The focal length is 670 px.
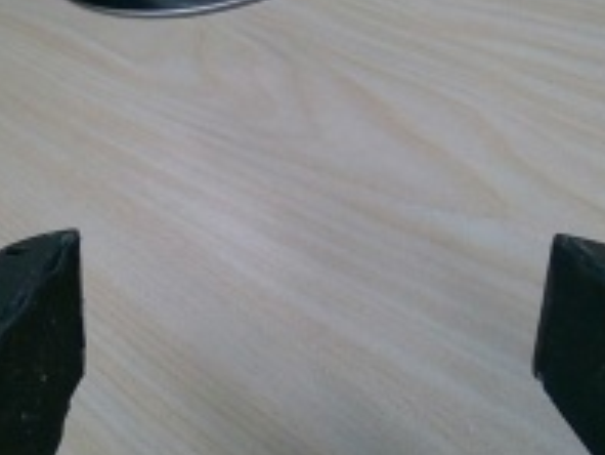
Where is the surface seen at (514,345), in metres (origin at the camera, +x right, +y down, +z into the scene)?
(0.046, 0.026, 0.150)

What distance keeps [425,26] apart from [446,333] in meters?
0.109

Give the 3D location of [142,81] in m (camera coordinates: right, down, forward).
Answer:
(-0.053, -0.048, 0.216)

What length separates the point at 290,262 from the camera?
169mm

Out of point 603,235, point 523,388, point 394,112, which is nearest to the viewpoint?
point 523,388

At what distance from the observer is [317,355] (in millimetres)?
153

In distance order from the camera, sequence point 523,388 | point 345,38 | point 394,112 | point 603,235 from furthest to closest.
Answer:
point 345,38 → point 394,112 → point 603,235 → point 523,388

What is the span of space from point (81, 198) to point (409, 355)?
0.102 meters

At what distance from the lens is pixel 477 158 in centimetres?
18.3

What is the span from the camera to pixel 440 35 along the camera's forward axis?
21.4 cm

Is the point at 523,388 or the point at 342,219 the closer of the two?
the point at 523,388

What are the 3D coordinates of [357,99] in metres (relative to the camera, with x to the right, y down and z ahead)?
(0.016, -0.038, 0.200)

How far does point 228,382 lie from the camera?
0.151 metres

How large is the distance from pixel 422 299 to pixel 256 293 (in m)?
0.040

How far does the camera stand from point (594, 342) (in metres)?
0.087

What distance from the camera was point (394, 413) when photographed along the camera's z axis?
0.470ft

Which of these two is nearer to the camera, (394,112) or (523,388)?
(523,388)

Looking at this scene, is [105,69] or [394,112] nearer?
[394,112]

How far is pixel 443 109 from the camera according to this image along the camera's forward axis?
0.638 ft

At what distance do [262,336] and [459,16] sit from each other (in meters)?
0.126

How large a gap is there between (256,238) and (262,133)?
0.124 ft

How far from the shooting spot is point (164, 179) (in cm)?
18.9

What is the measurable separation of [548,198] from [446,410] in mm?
63
